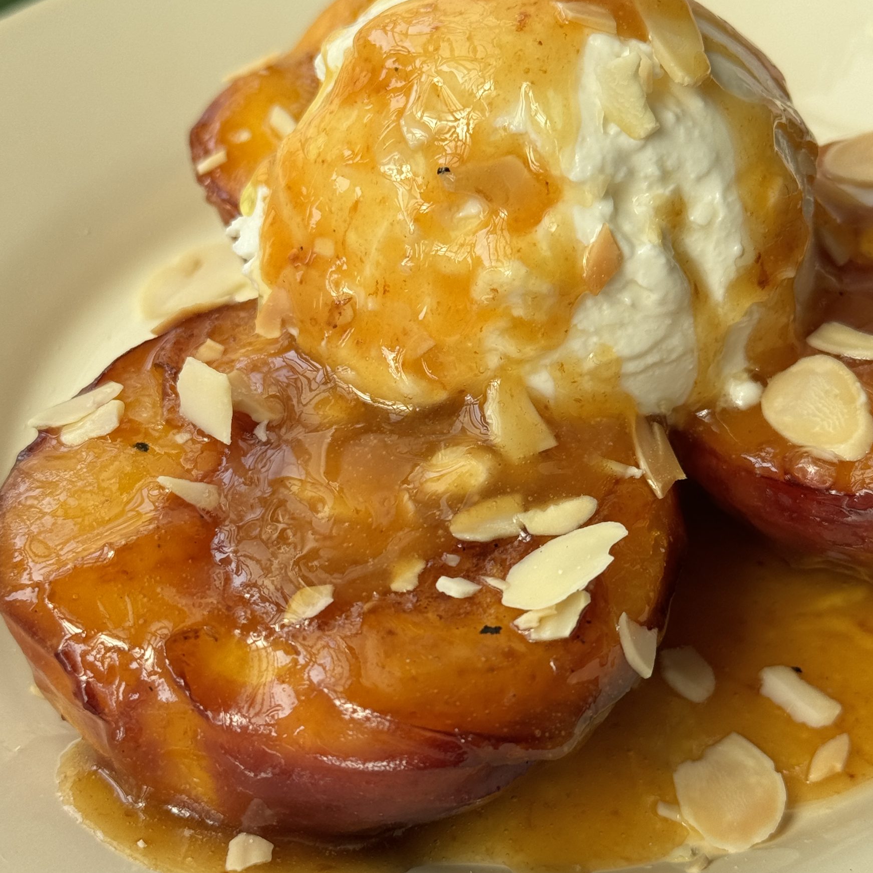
Q1. distance camera the toasted almond flake at (562, 566)
(Unit: meters) A rough figure will do.
A1. Estimated at 0.20 metres.

Q2. Range to the scoop of ice cream at (537, 190) (meters)? A rough figure will do.
A2. Looks like 0.20 metres.

Q3. How much distance lies between the toasted almond flake at (562, 566) and the point at (60, 12), point to point (meters)? A rough figure will do.
A3. I get 0.14 metres.

Q4. Report the depth value at the point at (826, 514). (Unit: meters) A rough figure will do.
A4. Around 0.21 metres.

